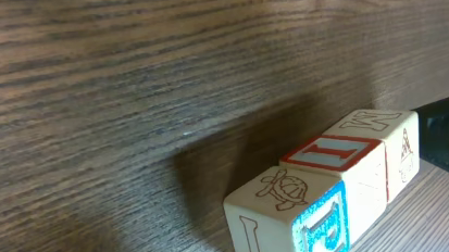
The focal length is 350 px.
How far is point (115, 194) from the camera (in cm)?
9.7
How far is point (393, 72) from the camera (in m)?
0.193
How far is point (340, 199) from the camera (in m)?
0.116
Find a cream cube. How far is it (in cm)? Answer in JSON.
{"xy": [286, 211], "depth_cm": 10.6}
